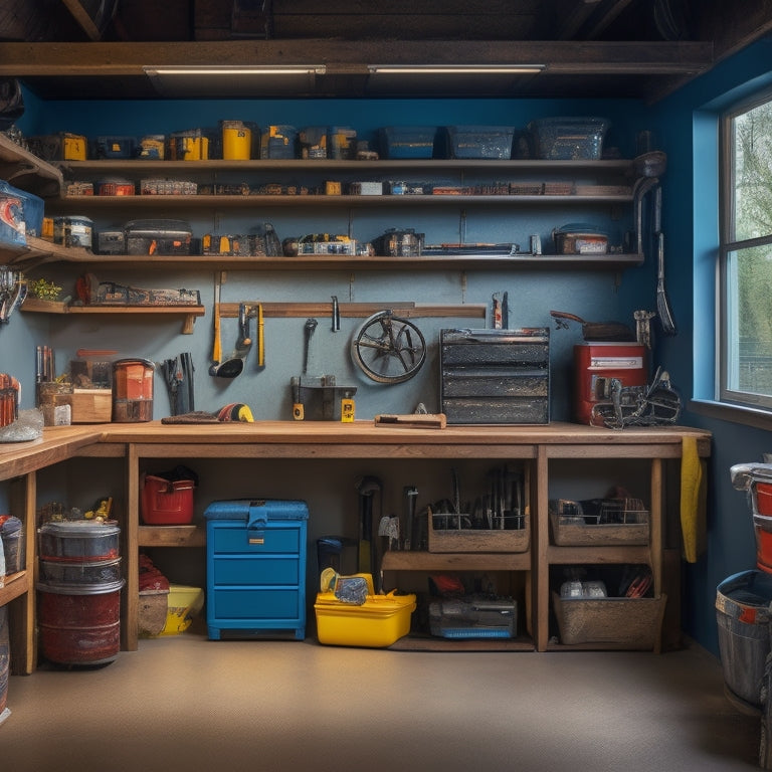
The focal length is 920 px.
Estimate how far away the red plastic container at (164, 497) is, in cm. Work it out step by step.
Edges: (140, 500), (194, 500)
True size ≈ 28.3 cm
Size in pixels = 194 - 140 = 54 px
Distance = focal length * true size / size in pixels = 920 * 28.3 / 54 = 482.1 cm
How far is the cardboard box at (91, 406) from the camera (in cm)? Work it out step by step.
Edges: (71, 406), (112, 406)
True size ≈ 21.5 cm
Size in pixels = 112 - 71 = 41 px
Distance = focal length * true size / size in pixels = 920 * 21.5 / 41 = 482.4 cm
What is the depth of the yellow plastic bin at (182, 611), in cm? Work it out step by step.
Edges: (179, 585), (179, 635)
True size ≈ 25.6 cm
Size in pixels = 635 - 585 = 50 px
Distance = focal length * true size / size in pixels = 920 * 25.6 / 50 = 471.0 cm
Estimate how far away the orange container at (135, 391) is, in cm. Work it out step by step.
Edges: (133, 358), (133, 423)
True size ≈ 34.6 cm
Size in pixels = 423 - 358 = 65 px
Distance = focal length * true size / size in pixels = 920 * 34.6 / 65 = 489.7 cm
